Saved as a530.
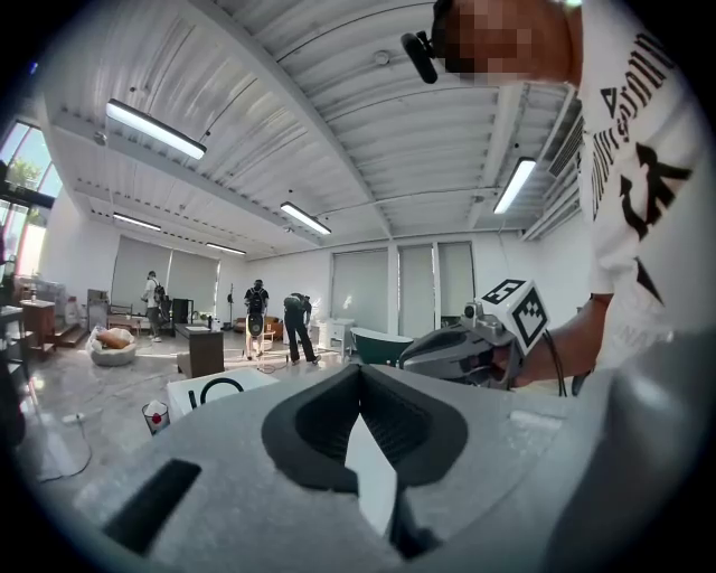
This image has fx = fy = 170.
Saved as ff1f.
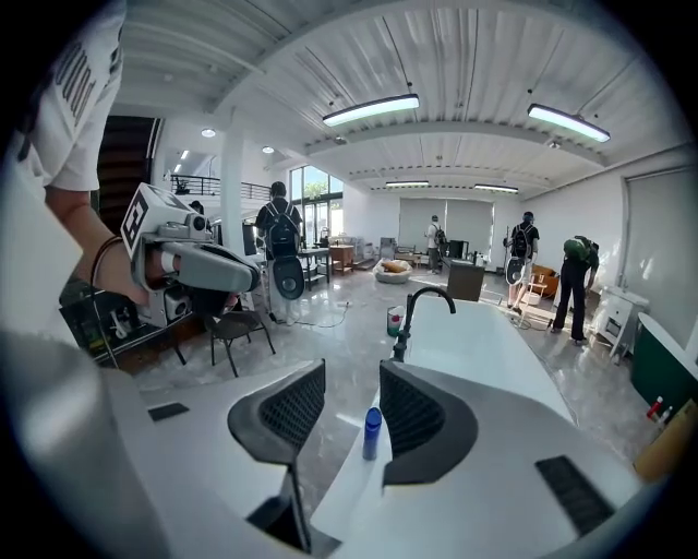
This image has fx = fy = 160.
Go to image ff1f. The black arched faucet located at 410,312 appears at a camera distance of 0.73m.
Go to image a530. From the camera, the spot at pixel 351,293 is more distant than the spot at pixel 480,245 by 1.14m.
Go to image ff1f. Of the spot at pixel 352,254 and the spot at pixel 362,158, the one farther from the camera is the spot at pixel 352,254.
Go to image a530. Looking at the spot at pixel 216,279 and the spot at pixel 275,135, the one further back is the spot at pixel 216,279.
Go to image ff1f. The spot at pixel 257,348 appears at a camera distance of 1.47m.
